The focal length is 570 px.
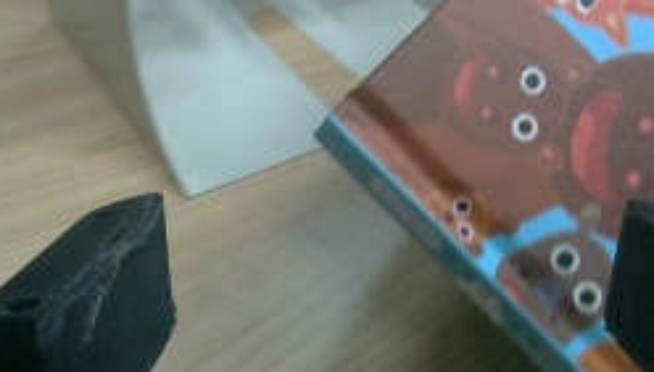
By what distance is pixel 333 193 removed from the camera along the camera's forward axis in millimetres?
241

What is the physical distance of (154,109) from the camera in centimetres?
25.6

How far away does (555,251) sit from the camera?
0.144 metres

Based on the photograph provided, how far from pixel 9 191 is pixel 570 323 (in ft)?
0.644

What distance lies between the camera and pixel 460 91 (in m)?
0.151

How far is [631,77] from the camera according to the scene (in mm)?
146

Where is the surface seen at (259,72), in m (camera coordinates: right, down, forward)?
(-0.033, -0.056, 0.287)

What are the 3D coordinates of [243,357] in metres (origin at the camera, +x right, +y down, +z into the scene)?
(-0.027, 0.056, 0.185)

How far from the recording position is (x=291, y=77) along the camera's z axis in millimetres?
288

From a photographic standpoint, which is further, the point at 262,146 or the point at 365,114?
the point at 262,146

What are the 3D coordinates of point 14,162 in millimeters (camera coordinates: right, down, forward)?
(-121, -9, 224)

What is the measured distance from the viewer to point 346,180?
0.247 meters

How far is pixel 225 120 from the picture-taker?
259 millimetres

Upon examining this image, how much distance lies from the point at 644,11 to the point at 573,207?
53 millimetres

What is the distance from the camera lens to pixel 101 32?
225mm

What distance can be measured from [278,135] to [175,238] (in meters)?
0.071

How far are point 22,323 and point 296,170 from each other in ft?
0.614

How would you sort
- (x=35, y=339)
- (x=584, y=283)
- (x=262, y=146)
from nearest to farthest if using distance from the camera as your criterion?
(x=35, y=339)
(x=584, y=283)
(x=262, y=146)

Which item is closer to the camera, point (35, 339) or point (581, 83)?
point (35, 339)

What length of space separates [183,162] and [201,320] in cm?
7.3

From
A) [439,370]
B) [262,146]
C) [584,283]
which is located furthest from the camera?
[262,146]

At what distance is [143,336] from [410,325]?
5.15 inches

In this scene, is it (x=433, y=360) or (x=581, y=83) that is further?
(x=433, y=360)
